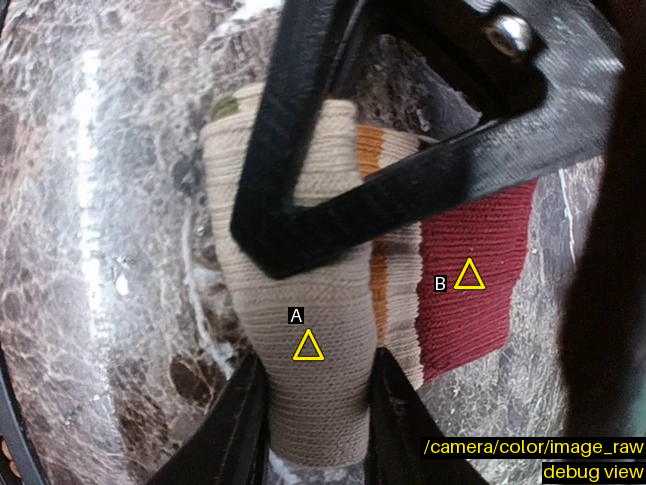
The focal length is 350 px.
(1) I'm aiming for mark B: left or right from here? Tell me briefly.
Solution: The side of the gripper that mark B is on is the right.
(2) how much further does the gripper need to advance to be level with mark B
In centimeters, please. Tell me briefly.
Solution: The approach depth from the fingertips to mark B is about 2.9 cm.
